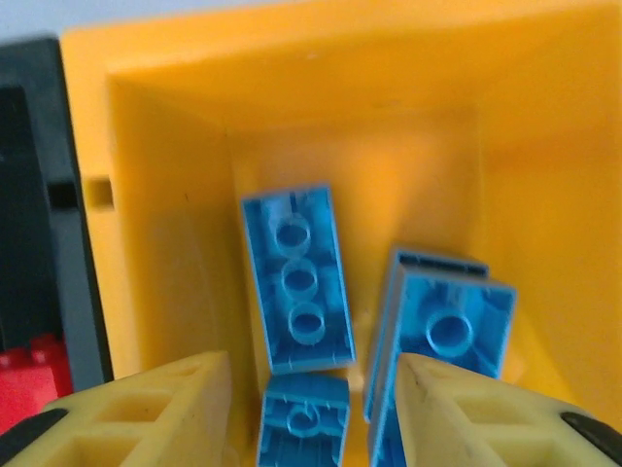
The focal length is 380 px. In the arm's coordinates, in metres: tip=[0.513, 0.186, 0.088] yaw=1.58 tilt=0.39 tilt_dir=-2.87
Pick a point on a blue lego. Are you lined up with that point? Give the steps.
Blue lego: pixel (290, 224)
Spot straight below the gripper: (325, 322)
Error right in the picture ≈ -0.012 m
Error up in the picture ≈ 0.033 m
Picture right, in the arm's axes = (cos(yaw), sin(yaw)) = (cos(1.58), sin(1.58)) = (-0.009, 1.000)
Picture up, in the arm's axes = (-sin(yaw), cos(yaw)) = (-1.000, -0.009)
Move = error right × picture right + error up × picture up = -0.012 × (-0.009, 1.000) + 0.033 × (-1.000, -0.009) = (-0.033, -0.012) m
Goal = tip + move = (0.513, 0.186) + (-0.033, -0.012) = (0.480, 0.174) m
Distance to move = √((-0.033)² + (-0.012)²) = 0.035 m
Lined up (within 0.02 m)? 0.035 ≥ 0.02, so no
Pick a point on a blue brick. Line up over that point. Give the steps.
Blue brick: pixel (448, 316)
Spot straight below the gripper: (325, 322)
Error right in the picture ≈ 0.038 m
Error up in the picture ≈ 0.007 m
Picture right, in the arm's axes = (cos(yaw), sin(yaw)) = (cos(1.58), sin(1.58)) = (-0.009, 1.000)
Picture up, in the arm's axes = (-sin(yaw), cos(yaw)) = (-1.000, -0.009)
Move = error right × picture right + error up × picture up = 0.038 × (-0.009, 1.000) + 0.007 × (-1.000, -0.009) = (-0.007, 0.038) m
Goal = tip + move = (0.513, 0.186) + (-0.007, 0.038) = (0.506, 0.224) m
Distance to move = √((-0.007)² + 0.038²) = 0.039 m
Lined up before the move (within 0.02 m)? 0.039 ≥ 0.02, so no
